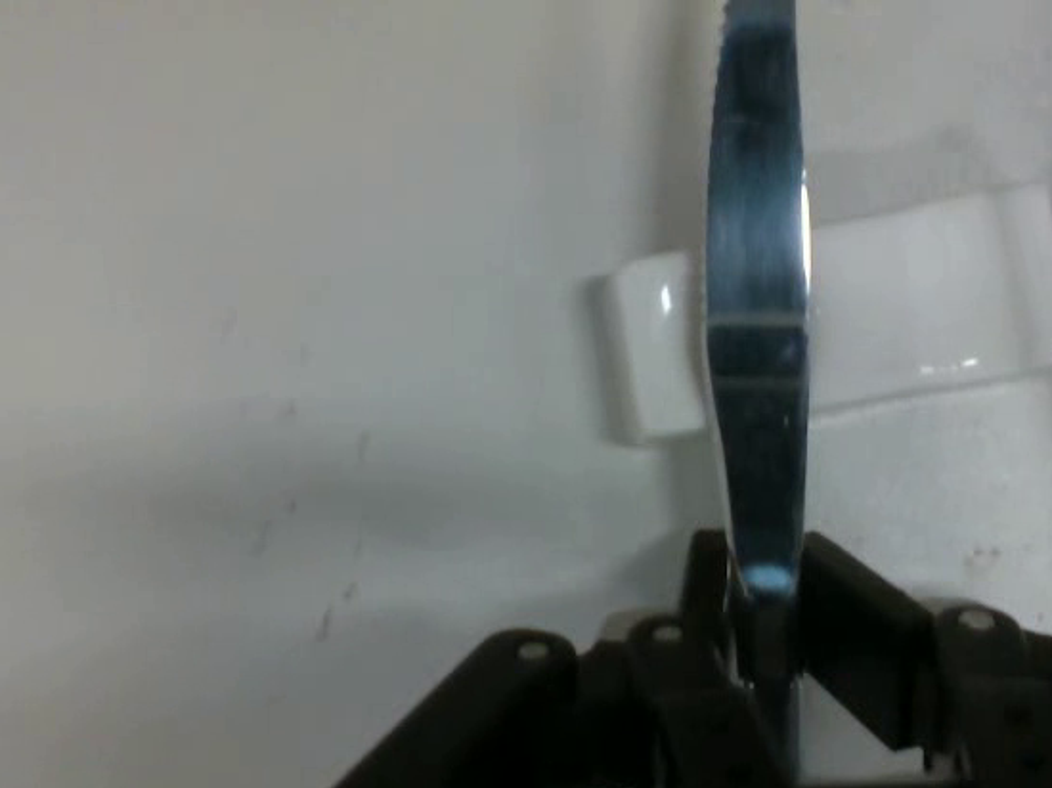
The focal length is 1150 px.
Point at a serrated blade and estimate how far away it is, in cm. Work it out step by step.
Pixel: (756, 257)
Edges: (704, 339), (806, 339)
Size in the image = 806 - 704 = 102 px
Real size ≈ 1.3 cm
Depth = focal length × real size / size in the image = 1150 × 1.3 / 102 = 14.7 cm
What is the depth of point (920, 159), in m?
0.20
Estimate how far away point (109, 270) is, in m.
0.20
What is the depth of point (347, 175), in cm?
20.3
